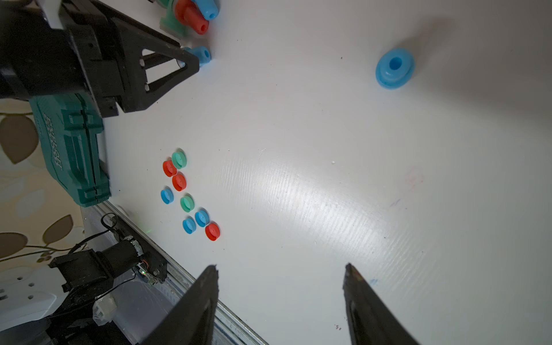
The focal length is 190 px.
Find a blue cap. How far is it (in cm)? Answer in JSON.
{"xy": [395, 66], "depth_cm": 13.8}
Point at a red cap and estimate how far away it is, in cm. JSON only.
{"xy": [169, 169], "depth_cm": 32.3}
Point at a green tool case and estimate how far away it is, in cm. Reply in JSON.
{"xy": [67, 120], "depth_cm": 36.0}
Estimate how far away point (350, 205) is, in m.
0.201
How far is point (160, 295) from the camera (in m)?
0.472
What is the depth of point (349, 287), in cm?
8.8
